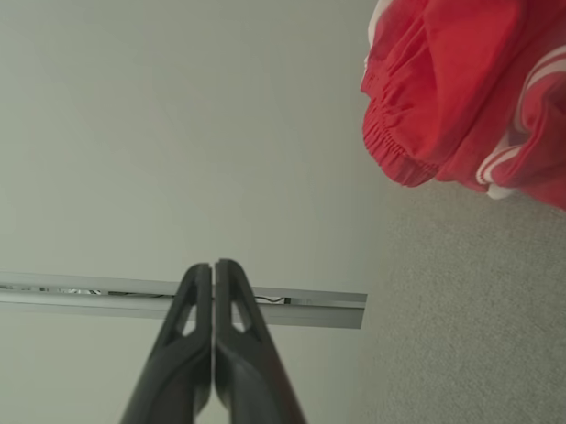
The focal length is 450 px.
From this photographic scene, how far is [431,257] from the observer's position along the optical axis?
33.6 centimetres

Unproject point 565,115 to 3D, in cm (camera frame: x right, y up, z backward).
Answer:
(10.3, 3.5, -18.4)

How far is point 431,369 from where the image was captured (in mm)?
309

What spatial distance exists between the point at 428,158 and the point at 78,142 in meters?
0.451

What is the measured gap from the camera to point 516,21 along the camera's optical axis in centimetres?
19.5

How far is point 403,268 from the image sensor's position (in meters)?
0.374

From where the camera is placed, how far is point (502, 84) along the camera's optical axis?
8.35 inches

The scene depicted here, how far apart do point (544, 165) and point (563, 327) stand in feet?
0.263

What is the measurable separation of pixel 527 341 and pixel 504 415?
0.040m

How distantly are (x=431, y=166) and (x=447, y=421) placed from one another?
155mm

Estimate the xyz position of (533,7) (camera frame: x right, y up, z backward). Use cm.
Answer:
(9.8, 8.1, -19.7)

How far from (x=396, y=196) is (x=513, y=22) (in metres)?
0.219

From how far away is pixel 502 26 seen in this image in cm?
19.9

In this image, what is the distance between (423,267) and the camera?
34.3 cm

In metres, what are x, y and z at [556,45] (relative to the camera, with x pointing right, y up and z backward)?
(0.108, 0.066, -0.199)

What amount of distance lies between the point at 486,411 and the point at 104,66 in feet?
1.642

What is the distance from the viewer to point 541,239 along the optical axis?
245mm

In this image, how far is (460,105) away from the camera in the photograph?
0.216 meters
